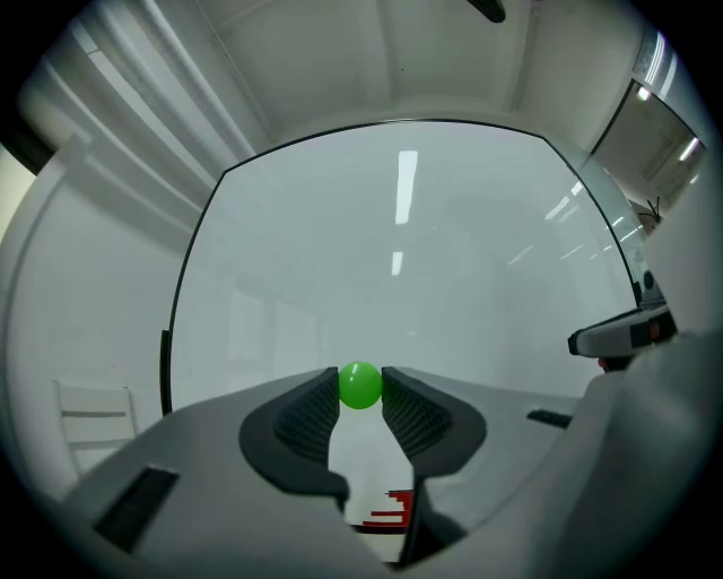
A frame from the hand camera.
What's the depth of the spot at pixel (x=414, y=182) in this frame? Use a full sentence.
In this image, the depth of the spot at pixel (x=414, y=182) is roughly 295 mm.
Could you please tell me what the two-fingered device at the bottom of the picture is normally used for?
Gripping and holding objects.
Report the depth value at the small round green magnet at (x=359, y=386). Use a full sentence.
The picture puts the small round green magnet at (x=359, y=386) at a depth of 96 mm.
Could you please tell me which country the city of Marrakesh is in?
Marrakesh is in Morocco.
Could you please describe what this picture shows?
A wide-angle view shows a gripper with two dark fingers around a small round green object, facing a large, glossy, pale panel with a thin dark edge in a white room.
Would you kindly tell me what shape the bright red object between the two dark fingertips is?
It looks round, but it is bright green rather than red.
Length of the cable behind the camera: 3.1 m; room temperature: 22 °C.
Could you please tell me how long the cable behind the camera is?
It is 3.1 m long.
